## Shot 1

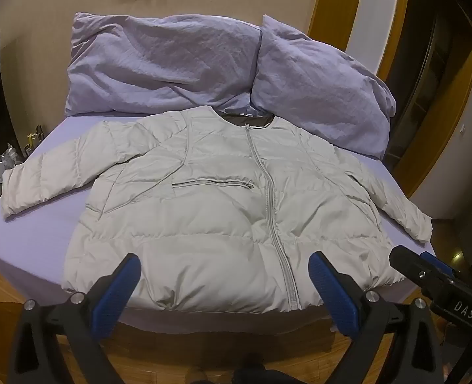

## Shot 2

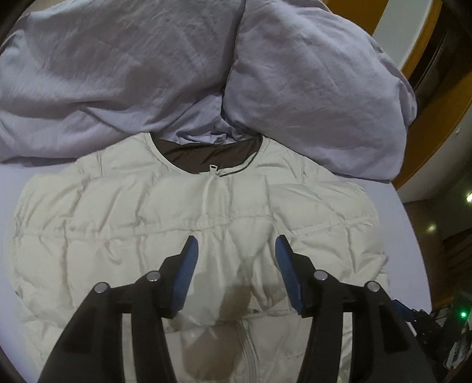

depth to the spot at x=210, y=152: 30.2 centimetres
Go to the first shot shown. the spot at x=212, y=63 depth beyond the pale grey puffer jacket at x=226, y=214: 22.8 centimetres
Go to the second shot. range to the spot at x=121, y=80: 20.6 centimetres
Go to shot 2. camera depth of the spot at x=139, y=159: 25.0 centimetres
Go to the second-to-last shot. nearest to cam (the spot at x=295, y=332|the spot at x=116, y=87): the spot at x=116, y=87
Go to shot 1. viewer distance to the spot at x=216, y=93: 55.6 centimetres
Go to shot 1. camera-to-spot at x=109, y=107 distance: 50.1 centimetres
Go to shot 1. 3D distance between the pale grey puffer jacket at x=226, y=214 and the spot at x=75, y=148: 40.0 centimetres
